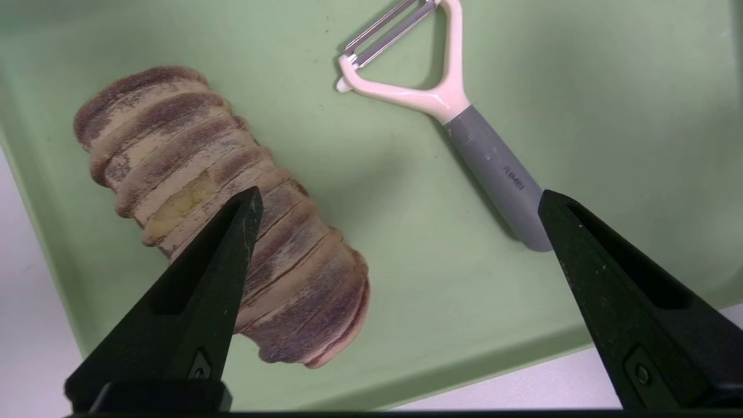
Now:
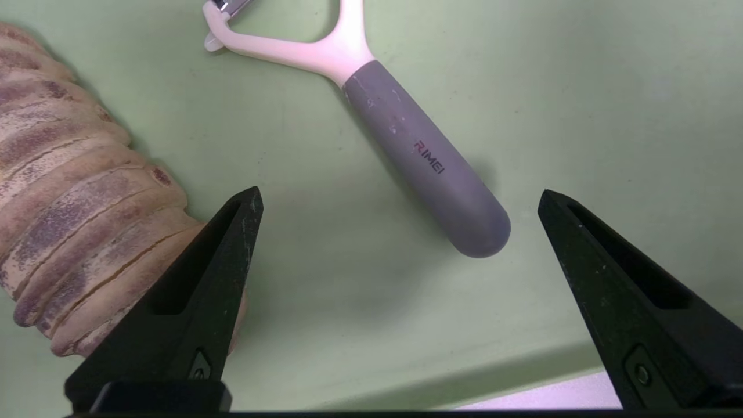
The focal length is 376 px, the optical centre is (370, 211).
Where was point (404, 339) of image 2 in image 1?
[479, 318]
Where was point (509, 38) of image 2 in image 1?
[561, 89]
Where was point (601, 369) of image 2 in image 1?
hidden
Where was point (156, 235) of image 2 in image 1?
[317, 236]
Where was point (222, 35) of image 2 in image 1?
[353, 80]
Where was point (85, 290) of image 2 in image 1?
[271, 278]
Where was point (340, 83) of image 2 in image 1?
[444, 121]
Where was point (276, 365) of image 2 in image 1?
[377, 342]
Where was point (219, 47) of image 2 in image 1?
[349, 89]
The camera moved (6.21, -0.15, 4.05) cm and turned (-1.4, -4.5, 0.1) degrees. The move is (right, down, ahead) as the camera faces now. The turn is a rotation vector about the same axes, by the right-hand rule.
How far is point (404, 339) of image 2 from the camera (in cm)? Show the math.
Match in image 1: (479, 318)
Lens distortion: small
With the camera's turn undone = (479, 318) rotated by (1.4, 4.5, -0.1) degrees = (511, 311)
Disparity in x = 511 − 404 = 107 px
Pixels from centre = 511 − 370 = 141 px
Depth = (focal length × move right − pixels from centre × move ahead) / disparity = (376 × 6.21 − 141 × 4.05) / 107 = (2334.96 − 571.05) / 107 = 1763.91 / 107 = 16.5 cm
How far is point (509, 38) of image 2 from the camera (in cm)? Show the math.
Match in image 1: (561, 89)
Lens distortion: small
With the camera's turn undone = (561, 89) rotated by (1.4, 4.5, -0.1) degrees = (601, 73)
Disparity in x = 601 − 509 = 92 px
Pixels from centre = 601 − 370 = 231 px
Depth = (focal length × move right − pixels from centre × move ahead) / disparity = (376 × 6.21 − 231 × 4.05) / 92 = (2334.96 − 935.55) / 92 = 1399.41 / 92 = 15.2 cm
